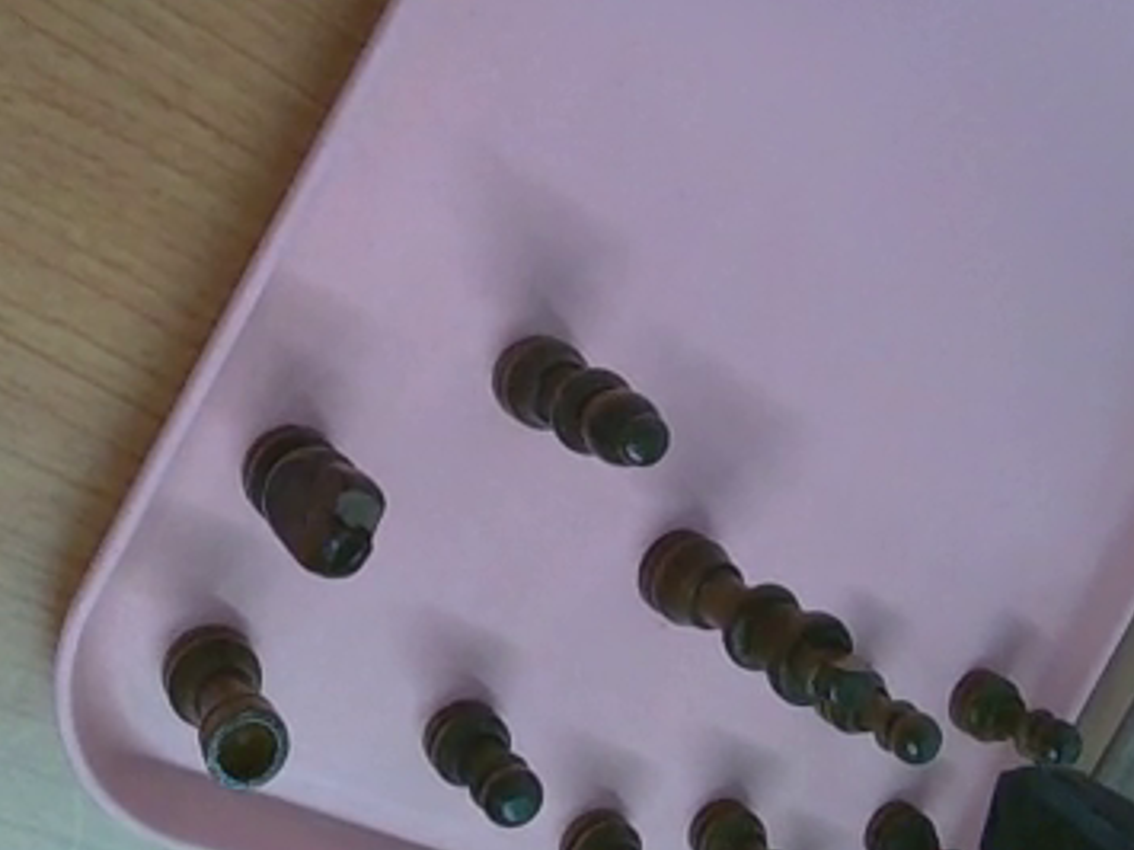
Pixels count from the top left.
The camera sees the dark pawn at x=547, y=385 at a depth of 216 mm.
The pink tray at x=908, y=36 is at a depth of 245 mm.
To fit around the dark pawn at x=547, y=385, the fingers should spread 13 mm.
